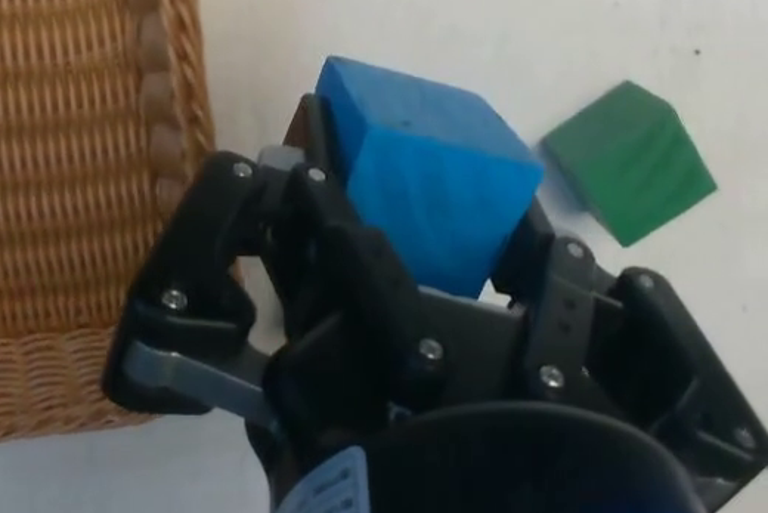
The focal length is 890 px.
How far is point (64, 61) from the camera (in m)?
0.405
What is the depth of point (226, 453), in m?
0.519
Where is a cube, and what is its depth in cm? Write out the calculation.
Pixel: (625, 153)
Edges: (592, 103), (671, 219)
Size in pixels = √((671 - 592)² + (219 - 103)²) = 140 px
Real size ≈ 6.8 cm
Depth = focal length × real size / size in pixels = 890 × 6.8 / 140 = 43.2 cm
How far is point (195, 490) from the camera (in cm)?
52.9
